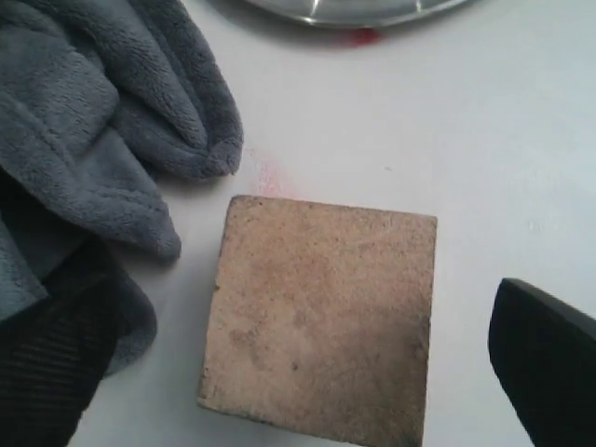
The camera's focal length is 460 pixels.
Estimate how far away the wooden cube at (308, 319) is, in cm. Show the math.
Real size ~ 7.4 cm
Edges: (210, 308), (428, 334)
Size in pixels = sqrt((428 - 210)**2 + (334 - 308)**2) = 220 px
Distance from the camera = focal length * real size / size in pixels = 460 * 7.4 / 220 = 15.5 cm
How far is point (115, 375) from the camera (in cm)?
24.6
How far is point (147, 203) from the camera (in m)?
0.211
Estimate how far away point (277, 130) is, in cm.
26.4
